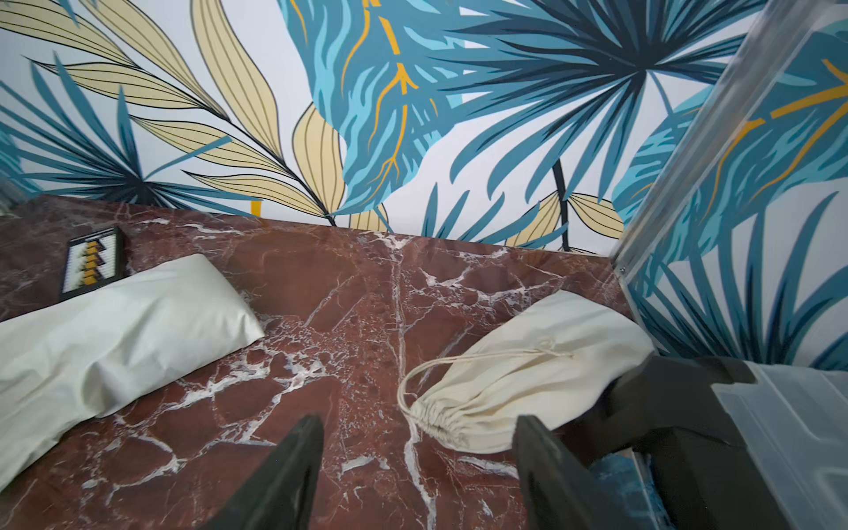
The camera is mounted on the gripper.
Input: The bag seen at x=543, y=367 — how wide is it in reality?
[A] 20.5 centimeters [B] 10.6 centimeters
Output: B
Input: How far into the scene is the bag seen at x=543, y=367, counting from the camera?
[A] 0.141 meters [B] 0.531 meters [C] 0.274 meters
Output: C
